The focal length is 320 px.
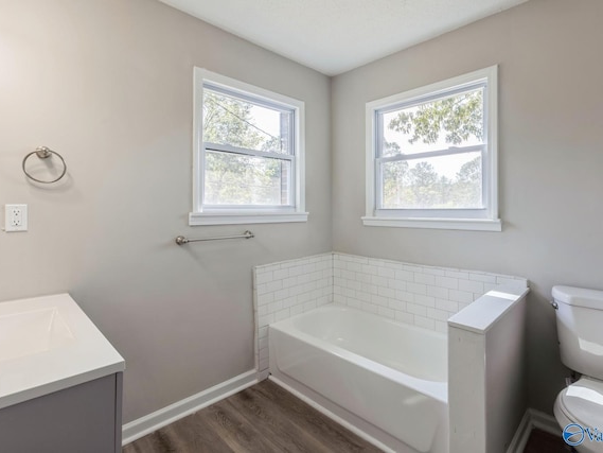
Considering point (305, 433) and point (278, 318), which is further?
point (278, 318)

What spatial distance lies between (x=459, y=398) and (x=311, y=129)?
224cm

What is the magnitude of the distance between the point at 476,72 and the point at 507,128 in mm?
435

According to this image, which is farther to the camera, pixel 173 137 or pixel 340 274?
pixel 340 274

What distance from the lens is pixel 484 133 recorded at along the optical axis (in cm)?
213

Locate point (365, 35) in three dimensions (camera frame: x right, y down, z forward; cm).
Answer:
(45, -135, 227)

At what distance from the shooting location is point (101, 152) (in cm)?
174

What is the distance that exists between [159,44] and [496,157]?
2.19 metres

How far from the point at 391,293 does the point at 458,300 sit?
53cm

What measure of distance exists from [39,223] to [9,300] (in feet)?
1.22

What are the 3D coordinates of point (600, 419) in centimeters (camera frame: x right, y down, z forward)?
(120, 77, 127)

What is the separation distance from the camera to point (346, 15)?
2.03 meters

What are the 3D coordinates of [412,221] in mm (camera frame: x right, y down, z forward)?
(856, -41, 2456)

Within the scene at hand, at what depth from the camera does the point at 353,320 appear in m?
2.79

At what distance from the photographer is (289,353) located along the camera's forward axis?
232 cm

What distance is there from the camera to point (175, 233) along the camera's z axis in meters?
2.02

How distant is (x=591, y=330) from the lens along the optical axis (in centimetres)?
158

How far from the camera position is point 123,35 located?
1799 millimetres

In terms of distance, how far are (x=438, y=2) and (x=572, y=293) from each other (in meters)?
1.81

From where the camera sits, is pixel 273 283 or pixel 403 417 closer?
pixel 403 417

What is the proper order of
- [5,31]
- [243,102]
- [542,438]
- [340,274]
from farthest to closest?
[340,274] > [243,102] > [542,438] > [5,31]

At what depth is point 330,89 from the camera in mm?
3010

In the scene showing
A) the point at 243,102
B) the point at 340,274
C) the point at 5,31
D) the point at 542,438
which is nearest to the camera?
the point at 5,31
